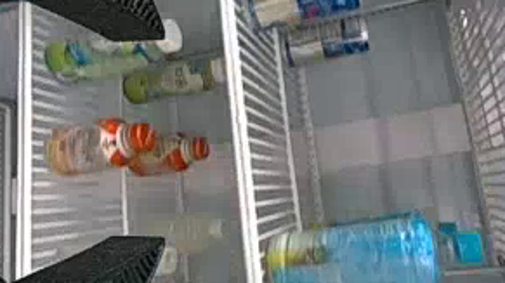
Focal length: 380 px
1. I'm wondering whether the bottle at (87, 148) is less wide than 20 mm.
no
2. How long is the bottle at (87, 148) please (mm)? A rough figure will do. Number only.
138
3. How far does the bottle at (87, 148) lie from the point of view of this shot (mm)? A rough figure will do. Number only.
456
